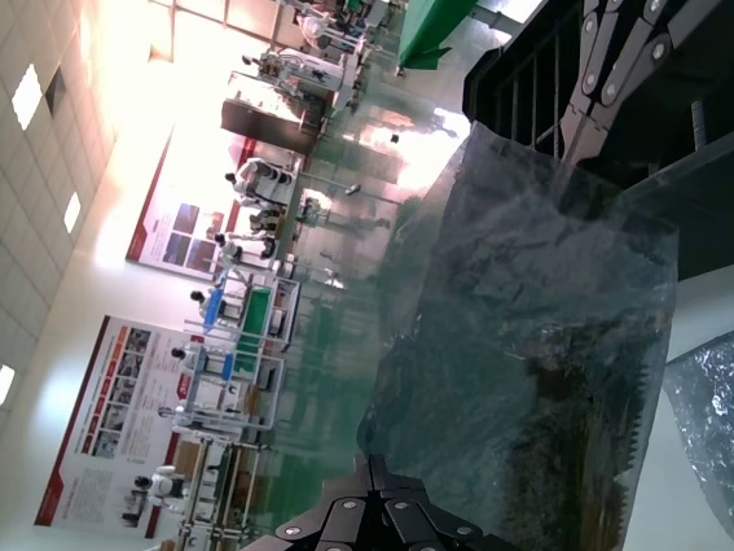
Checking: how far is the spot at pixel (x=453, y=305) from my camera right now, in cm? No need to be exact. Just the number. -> 18
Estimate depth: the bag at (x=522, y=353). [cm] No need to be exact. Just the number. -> 18
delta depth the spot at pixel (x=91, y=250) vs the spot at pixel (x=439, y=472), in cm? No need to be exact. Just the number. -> 679
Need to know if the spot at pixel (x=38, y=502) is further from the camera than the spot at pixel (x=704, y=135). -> Yes
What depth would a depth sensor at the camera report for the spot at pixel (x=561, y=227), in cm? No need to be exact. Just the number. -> 19
